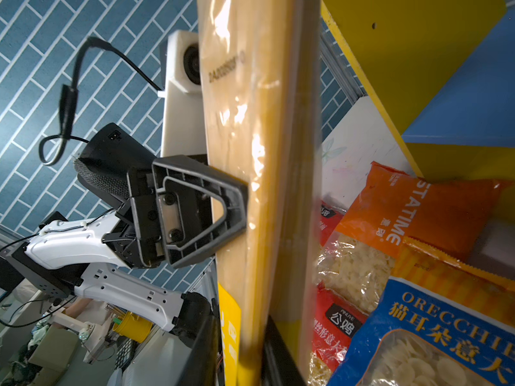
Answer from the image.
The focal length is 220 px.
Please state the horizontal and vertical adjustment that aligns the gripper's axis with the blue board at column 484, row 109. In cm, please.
26.9 cm right, 6.6 cm up

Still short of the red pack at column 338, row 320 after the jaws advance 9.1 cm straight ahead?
yes

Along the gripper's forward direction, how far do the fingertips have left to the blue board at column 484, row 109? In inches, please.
7.3 in

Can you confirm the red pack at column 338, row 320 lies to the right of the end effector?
yes

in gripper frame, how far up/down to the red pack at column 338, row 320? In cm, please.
19.0 cm down

